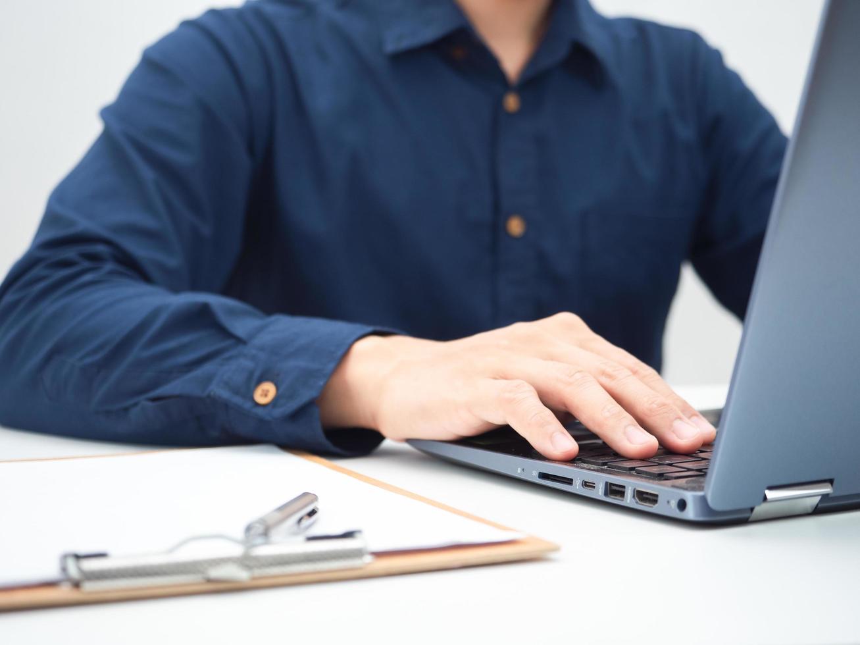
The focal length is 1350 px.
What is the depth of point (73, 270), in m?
0.823
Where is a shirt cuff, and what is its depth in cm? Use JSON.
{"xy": [291, 386], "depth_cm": 71.0}
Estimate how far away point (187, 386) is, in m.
0.718
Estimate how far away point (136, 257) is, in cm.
87.9
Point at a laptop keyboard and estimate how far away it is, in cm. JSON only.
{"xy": [607, 457], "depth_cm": 60.7}
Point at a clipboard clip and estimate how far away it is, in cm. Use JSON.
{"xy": [226, 555], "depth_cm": 46.4}
